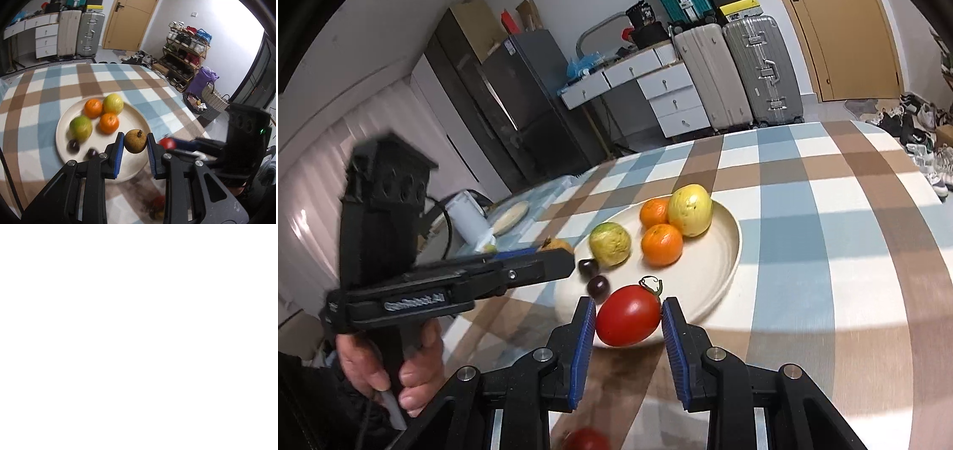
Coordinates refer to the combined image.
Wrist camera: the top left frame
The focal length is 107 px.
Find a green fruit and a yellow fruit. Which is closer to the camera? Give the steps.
Green fruit: pixel (80, 126), depth ≈ 15.7 cm
Yellow fruit: pixel (113, 103), depth ≈ 22.4 cm
Comparison: 15.7 < 22.4
Closer to the camera: green fruit
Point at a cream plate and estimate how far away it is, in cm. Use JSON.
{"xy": [134, 112], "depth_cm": 26.1}
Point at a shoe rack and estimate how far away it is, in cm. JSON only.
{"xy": [185, 51], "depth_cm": 132.5}
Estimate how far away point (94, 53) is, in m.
1.404
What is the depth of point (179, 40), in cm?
120.4
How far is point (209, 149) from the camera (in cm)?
14.5
